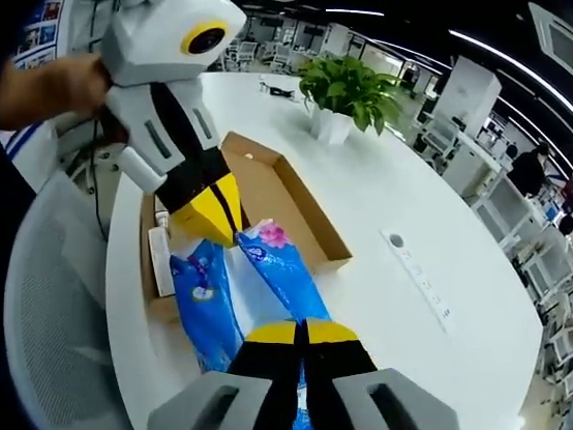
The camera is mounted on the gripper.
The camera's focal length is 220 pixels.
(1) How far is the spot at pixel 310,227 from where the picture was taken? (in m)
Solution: 0.418 meters
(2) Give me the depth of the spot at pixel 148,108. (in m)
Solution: 0.101 meters
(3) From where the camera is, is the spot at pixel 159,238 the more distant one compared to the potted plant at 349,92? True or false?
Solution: False
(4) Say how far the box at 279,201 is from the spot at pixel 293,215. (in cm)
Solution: 3.7 centimeters
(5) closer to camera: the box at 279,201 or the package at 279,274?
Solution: The package
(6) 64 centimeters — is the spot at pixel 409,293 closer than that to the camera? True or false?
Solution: True
